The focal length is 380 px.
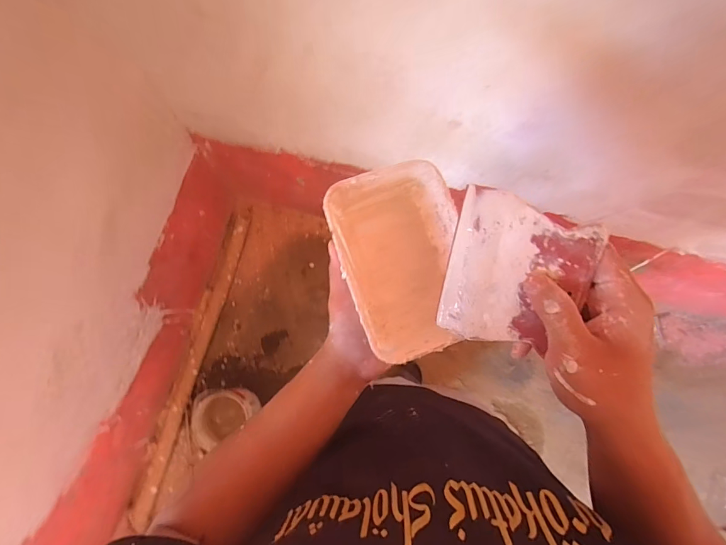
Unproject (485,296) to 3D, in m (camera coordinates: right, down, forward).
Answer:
(0.099, 0.020, 0.305)

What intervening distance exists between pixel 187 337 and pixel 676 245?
4.942 ft

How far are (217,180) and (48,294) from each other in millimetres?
630

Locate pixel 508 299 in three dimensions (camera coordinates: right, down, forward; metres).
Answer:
(0.112, 0.021, 0.292)

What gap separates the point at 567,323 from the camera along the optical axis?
9.64 inches

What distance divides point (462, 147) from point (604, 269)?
62.2cm

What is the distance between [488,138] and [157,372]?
1.244 metres

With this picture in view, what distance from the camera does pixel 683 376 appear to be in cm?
144.4

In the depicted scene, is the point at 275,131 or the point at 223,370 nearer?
the point at 275,131

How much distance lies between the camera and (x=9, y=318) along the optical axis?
721 millimetres

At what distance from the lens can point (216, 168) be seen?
124.5 cm

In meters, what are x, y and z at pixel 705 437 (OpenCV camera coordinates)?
(1.272, 0.611, 1.400)

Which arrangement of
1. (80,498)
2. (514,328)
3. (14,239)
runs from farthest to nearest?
1. (80,498)
2. (14,239)
3. (514,328)

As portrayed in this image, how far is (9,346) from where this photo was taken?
2.395 feet

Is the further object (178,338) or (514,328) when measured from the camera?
(178,338)

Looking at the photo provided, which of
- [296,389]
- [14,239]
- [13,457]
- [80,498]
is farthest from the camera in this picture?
[80,498]

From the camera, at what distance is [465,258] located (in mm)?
311

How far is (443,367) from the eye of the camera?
1.402 meters

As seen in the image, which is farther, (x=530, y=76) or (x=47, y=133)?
(x=47, y=133)

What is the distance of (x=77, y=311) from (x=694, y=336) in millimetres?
2003

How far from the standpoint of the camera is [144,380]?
1.243 metres

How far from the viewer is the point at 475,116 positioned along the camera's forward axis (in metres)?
0.694

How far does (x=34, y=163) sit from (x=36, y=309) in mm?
291
